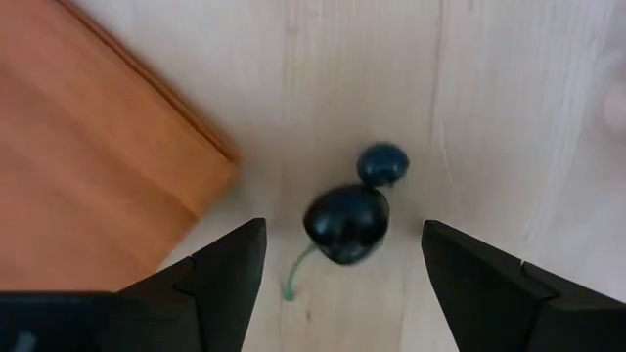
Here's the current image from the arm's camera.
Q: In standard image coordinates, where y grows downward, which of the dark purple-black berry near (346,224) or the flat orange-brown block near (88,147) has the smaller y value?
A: The flat orange-brown block
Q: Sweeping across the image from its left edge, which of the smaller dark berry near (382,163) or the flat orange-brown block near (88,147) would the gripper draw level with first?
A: The flat orange-brown block
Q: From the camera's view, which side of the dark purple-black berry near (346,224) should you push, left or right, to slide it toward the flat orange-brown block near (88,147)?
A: Right
